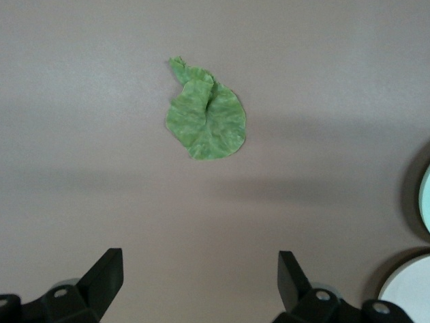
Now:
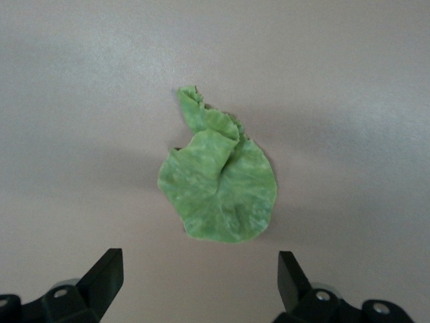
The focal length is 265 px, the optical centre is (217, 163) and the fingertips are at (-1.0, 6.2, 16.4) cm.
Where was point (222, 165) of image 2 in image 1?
[206, 103]
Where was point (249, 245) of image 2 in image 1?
[234, 157]
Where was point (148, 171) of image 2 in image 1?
[158, 120]
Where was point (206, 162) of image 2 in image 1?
[195, 101]
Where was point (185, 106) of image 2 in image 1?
[175, 69]
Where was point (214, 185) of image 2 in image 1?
[203, 117]
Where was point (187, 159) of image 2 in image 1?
[182, 103]
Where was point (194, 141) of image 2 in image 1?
[185, 88]
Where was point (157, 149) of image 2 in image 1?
[162, 104]
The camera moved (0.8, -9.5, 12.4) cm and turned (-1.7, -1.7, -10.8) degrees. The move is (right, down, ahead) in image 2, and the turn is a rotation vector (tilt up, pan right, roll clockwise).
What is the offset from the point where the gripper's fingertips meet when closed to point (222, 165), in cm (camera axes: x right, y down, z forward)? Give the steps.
Match in image 1: (206, 103)
Lens distortion: small
Without the rotation = (206, 103) rotated by (1.7, 1.7, 10.8) degrees = (226, 94)
Shift in y = 94 - 165 = -71 px
Pixels from centre = 94 - 163 = -69 px
Depth = (focal length * move down - pixels from centre * move ahead) / shift = (265 * (-9.5) - (-69) * 12.4) / (-71) = (-2517.5 - (-855.6)) / (-71) = -1661.9 / (-71) = 23.4 cm
Right of the camera = (x - centre x) * depth / focal length = (222 - 217) * 23.4 / 265 = 0.4 cm
Down from the camera = (y - centre y) * depth / focal length = (165 - 163) * 23.4 / 265 = 0.2 cm
From the fingertips = (right, down, depth) - fingertips = (0.4, 0.2, 23.4) - (-1.0, 6.2, 16.4) = (1.4, -6.0, 7.0) cm
Would the fingertips close on that exact spot? no
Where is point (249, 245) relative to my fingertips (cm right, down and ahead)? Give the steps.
Match in image 1: (234, 157)
Lens distortion: small
Without the rotation = (234, 157) rotated by (1.7, 1.7, 10.8) degrees = (243, 153)
Shift in y = 153 - 245 = -92 px
Pixels from centre = 153 - 163 = -10 px
Depth = (focal length * move down - pixels from centre * move ahead) / shift = (265 * (-9.5) - (-10) * 12.4) / (-92) = (-2517.5 - (-124)) / (-92) = -2393.5 / (-92) = 26.0 cm
Right of the camera = (x - centre x) * depth / focal length = (249 - 217) * 26.0 / 265 = 3.1 cm
Down from the camera = (y - centre y) * depth / focal length = (245 - 163) * 26.0 / 265 = 8.0 cm
From the fingertips = (right, down, depth) - fingertips = (3.1, 8.0, 26.0) - (-1.0, 6.2, 16.4) = (4.1, 1.8, 9.6) cm
Would the fingertips close on that exact spot? no
